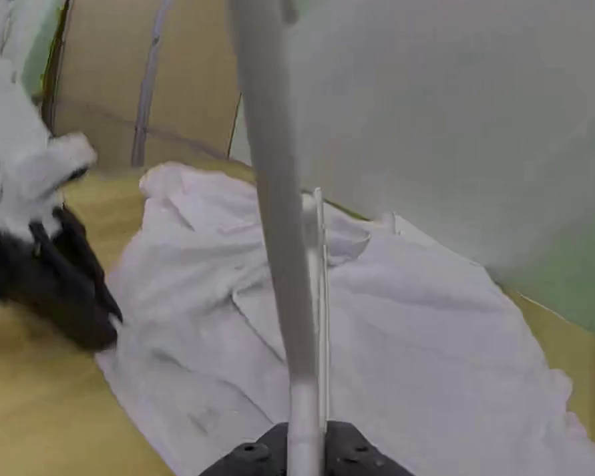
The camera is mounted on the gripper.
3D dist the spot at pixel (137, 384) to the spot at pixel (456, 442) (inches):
9.1
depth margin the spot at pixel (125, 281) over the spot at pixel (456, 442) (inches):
3.2
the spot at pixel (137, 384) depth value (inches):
8.9
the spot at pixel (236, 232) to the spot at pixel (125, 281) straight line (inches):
5.4
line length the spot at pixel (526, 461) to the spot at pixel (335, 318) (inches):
8.3
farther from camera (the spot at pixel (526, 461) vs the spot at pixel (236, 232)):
spot at pixel (236, 232)
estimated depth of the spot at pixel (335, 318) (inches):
13.6
